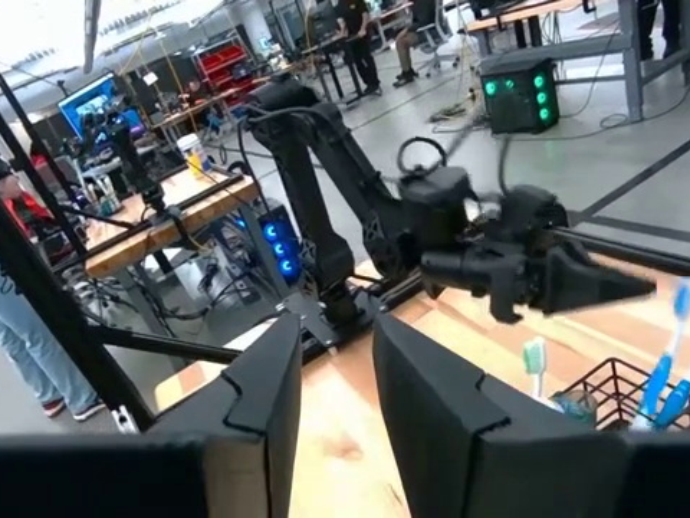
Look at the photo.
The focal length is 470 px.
Distance between the surface at (68, 423) and the surface at (3, 428) please
A) 0.56 metres
B) 0.31 metres
A
What's the depth of the surface at (569, 125) in this frame?
A) 3.58 metres
B) 1.79 metres
C) 0.89 metres
D) 7.18 metres
A
depth from camera for the surface at (68, 423)
A) 1.39 metres
B) 2.31 metres
C) 6.33 metres
D) 3.82 metres
B
how far apart the surface at (148, 417) and the surface at (502, 102)
A) 6.29 metres
B) 3.70 metres
B
Depth reading at the surface at (3, 428)?
A) 4.09 metres
B) 2.49 metres
B
Of the surface at (354, 360) and the surface at (502, 102), is the latter farther from the camera?
A) No
B) Yes
B
I'd like to know the distance between the surface at (569, 125) and the surface at (509, 123).
A) 0.92 metres
B) 0.42 metres
B
Is the surface at (148, 417) further away from the camera than the surface at (509, 123)?
A) No
B) Yes
A
